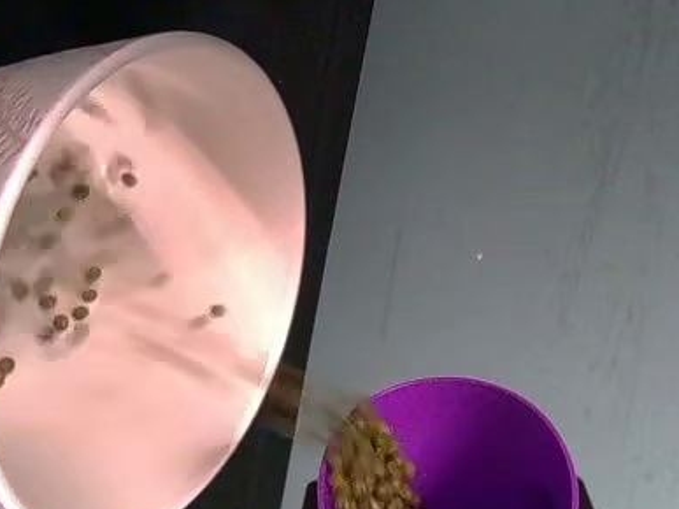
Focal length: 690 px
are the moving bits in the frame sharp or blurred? Blurred by motion
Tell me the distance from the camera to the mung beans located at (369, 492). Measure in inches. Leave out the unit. 6.0
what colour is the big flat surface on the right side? The flat surface on the right is grey.
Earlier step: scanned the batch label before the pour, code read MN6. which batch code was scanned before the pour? Batch code MN6
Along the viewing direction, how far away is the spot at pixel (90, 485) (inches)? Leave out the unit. 7.5
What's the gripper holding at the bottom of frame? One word Cup
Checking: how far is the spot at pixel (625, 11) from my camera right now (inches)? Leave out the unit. 25.6
